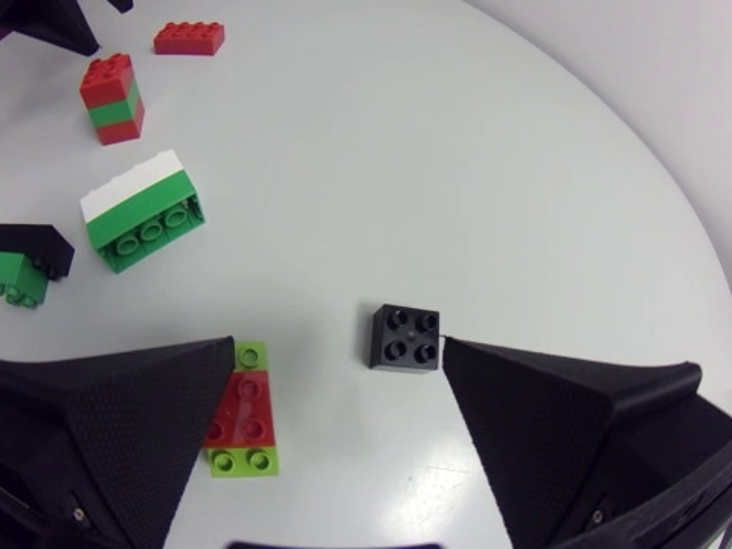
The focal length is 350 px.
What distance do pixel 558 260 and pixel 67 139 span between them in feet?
1.322

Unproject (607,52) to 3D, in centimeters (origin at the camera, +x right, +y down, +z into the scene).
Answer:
(39.8, -34.5, 36.8)

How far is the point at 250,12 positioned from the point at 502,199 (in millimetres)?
330

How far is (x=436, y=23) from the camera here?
36.5 cm

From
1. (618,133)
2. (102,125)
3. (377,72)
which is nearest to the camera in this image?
(102,125)

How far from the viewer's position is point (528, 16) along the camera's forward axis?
41.1 cm

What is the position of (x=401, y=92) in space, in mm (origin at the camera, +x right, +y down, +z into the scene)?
(34, -160, 277)

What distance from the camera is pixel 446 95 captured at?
29.1cm

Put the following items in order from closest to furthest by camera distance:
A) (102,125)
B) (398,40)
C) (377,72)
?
(102,125), (377,72), (398,40)

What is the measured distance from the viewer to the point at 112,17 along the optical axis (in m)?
0.251

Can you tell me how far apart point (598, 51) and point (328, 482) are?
25.53 inches

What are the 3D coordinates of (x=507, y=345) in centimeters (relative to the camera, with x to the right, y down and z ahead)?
(9.0, 4.5, 20.5)

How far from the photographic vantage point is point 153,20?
0.258 meters

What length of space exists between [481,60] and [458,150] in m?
0.190

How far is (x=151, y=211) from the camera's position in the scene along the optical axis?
5.89 inches

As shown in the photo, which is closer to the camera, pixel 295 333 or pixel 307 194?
pixel 295 333

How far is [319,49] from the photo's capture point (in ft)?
0.916

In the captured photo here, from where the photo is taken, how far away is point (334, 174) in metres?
0.223

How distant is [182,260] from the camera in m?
0.176

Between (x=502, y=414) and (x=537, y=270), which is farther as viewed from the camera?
(x=537, y=270)

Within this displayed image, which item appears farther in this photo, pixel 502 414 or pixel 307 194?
pixel 307 194

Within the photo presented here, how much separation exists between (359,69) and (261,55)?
0.298ft

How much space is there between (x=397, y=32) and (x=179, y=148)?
28.1 cm
